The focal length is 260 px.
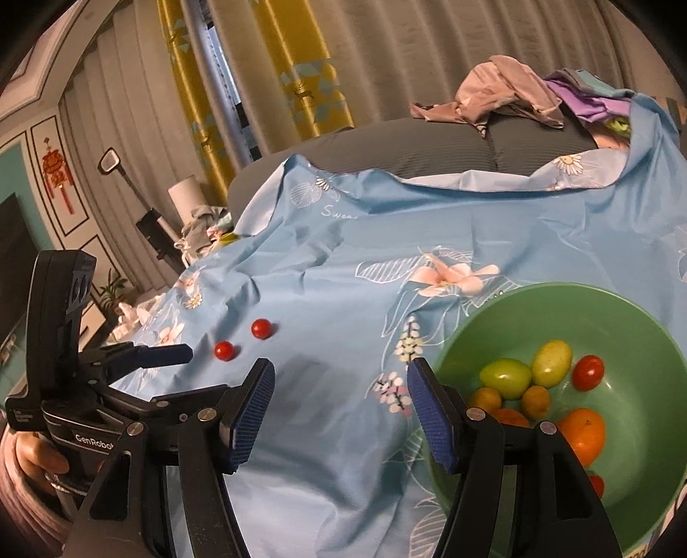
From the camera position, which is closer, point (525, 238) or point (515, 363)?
point (515, 363)

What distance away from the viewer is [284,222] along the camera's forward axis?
1.986 feet

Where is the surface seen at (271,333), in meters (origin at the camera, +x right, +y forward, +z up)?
(-0.096, 0.347, -0.052)

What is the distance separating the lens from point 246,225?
728 millimetres

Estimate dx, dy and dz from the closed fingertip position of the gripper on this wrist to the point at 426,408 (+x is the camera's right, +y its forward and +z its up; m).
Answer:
(0.031, -0.039, -0.007)

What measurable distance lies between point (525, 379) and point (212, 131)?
1408 millimetres

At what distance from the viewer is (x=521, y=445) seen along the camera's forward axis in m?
0.06

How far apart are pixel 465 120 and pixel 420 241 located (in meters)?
0.34

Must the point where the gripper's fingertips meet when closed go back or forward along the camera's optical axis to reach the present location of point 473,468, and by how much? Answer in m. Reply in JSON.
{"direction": "back", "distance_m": 0.078}

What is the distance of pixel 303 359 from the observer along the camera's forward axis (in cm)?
29.3

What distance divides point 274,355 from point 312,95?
3.282 ft

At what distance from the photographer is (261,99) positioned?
0.85 meters

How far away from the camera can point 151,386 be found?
1.038ft

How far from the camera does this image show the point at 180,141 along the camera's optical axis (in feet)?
3.46

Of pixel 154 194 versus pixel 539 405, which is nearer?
pixel 539 405

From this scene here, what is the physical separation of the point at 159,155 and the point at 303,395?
162.8 cm

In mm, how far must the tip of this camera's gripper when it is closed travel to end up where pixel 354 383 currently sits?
126

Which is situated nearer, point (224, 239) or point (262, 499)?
point (262, 499)

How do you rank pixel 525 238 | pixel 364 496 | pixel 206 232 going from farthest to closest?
pixel 206 232 > pixel 525 238 > pixel 364 496

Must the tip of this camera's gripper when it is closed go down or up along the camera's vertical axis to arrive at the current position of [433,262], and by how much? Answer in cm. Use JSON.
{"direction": "up", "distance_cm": 7.5}

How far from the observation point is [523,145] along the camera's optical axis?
1.297 feet

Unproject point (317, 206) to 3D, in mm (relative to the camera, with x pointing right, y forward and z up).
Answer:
(-61, 621, 216)

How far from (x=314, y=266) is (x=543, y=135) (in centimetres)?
55.5

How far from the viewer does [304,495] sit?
14.2 centimetres

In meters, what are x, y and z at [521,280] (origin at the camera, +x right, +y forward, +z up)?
(0.219, 0.270, 0.017)

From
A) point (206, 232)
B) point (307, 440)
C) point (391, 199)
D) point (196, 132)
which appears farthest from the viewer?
point (196, 132)

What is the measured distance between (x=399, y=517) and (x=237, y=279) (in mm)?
424
